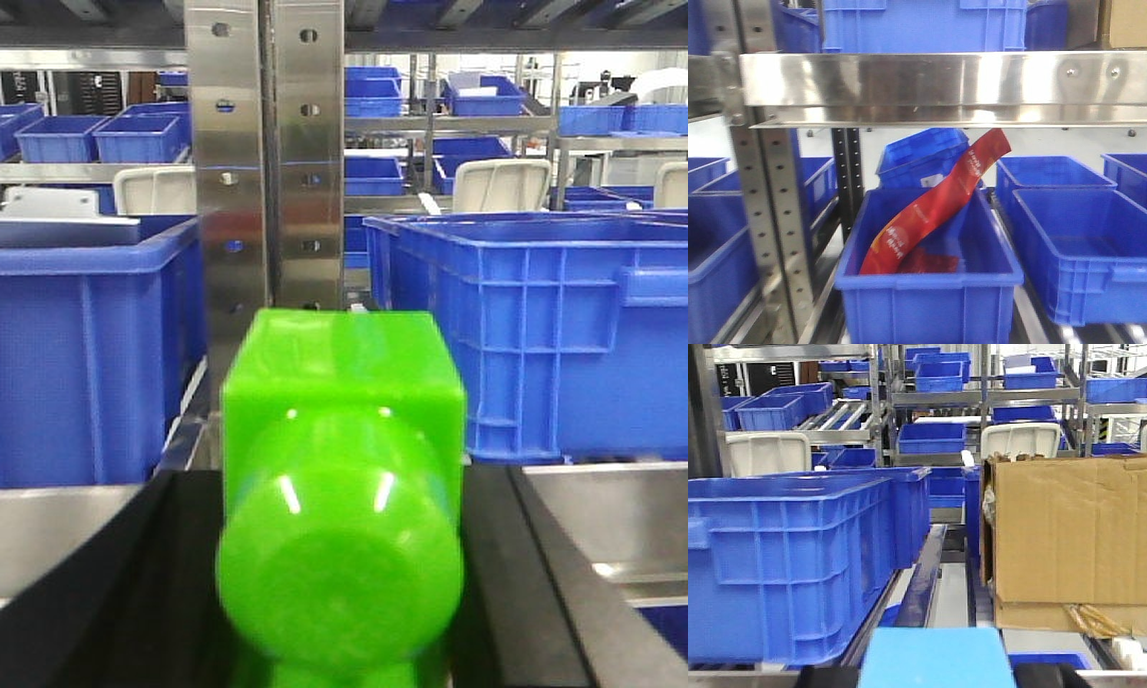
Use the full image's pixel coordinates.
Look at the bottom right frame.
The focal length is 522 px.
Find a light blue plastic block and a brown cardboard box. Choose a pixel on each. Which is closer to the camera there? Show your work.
Light blue plastic block: pixel (935, 684), depth ≈ 9.7 cm
Brown cardboard box: pixel (1125, 546), depth ≈ 52.6 cm
Compare the depths: 9.7 < 52.6
Answer: light blue plastic block
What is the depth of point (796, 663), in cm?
50.1
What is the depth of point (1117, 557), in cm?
53.1
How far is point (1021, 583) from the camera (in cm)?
57.2
